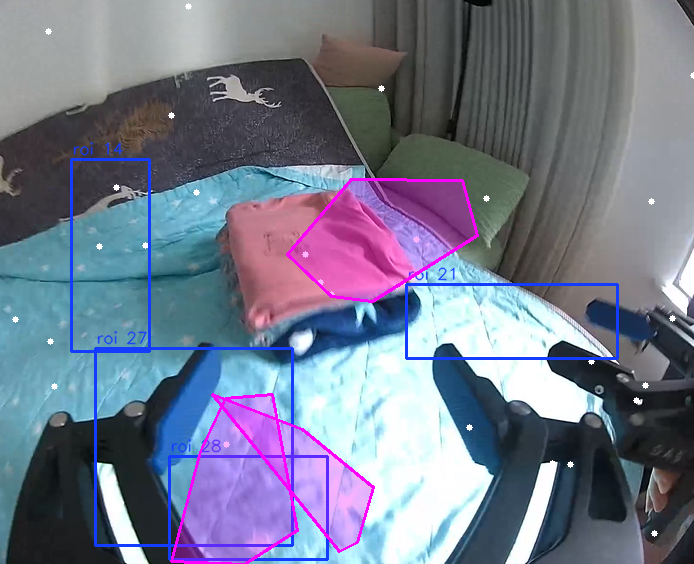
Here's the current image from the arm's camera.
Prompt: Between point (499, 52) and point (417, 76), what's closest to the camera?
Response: Point (499, 52)

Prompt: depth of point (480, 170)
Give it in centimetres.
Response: 84.8 centimetres

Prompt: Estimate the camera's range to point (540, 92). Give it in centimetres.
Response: 63.8 centimetres

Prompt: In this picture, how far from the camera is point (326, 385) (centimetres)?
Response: 31.9 centimetres

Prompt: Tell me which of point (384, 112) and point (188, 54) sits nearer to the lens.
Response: Point (188, 54)

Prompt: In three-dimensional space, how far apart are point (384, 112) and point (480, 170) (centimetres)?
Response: 54.1 centimetres

